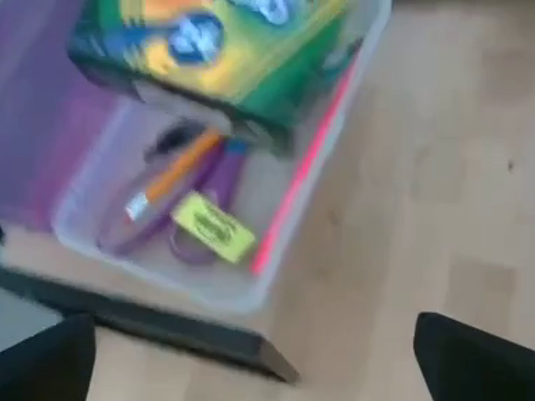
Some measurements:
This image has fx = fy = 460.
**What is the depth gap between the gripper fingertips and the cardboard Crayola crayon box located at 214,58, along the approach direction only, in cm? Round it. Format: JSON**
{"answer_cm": 15}

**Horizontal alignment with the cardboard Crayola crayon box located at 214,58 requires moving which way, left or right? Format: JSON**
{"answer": "left"}

